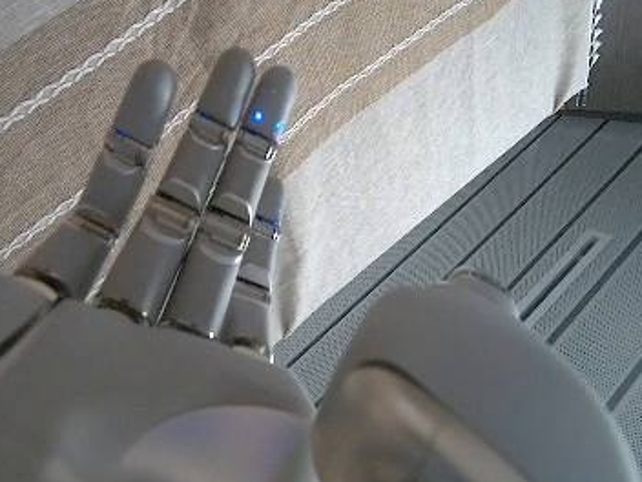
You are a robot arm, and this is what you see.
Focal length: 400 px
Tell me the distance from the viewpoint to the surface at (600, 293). Around 153.3 cm.
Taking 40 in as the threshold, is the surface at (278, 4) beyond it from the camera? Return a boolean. false
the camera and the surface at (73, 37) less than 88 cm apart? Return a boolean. true
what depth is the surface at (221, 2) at 48.8 cm from the camera.
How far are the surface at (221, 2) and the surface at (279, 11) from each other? Straight line: 8.6 cm.
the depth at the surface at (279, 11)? Somewhere near 54.1 cm.
